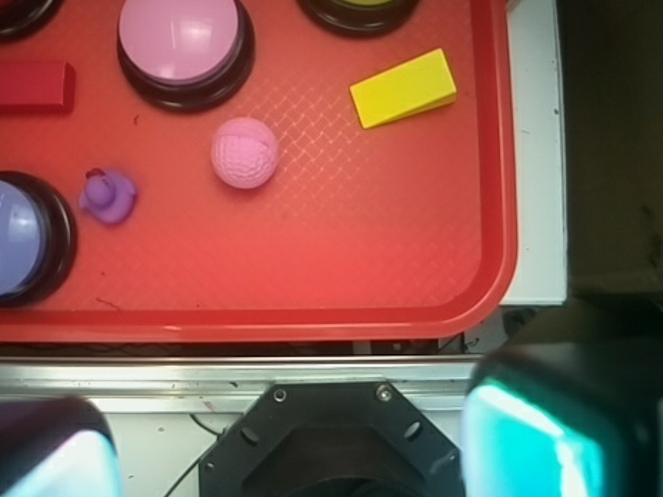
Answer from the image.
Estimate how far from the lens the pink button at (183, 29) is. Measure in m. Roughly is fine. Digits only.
0.26

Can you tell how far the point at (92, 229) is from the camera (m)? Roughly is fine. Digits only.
0.28

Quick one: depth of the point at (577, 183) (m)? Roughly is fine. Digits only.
0.32

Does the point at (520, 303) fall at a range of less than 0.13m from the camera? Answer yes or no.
No.

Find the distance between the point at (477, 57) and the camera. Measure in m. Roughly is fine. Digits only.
0.31

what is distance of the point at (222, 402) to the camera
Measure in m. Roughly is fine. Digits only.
0.28

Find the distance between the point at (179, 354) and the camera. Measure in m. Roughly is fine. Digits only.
0.28

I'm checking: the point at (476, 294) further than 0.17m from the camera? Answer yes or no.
Yes.

